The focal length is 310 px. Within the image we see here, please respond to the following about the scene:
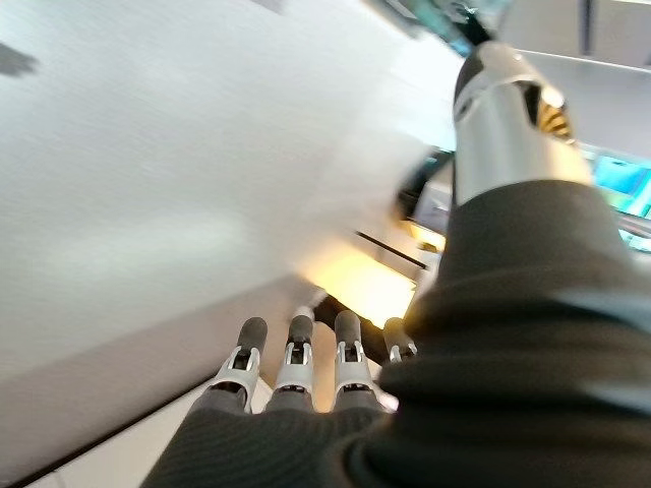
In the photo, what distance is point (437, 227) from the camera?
164.0 cm

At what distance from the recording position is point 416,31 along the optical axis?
1083 mm
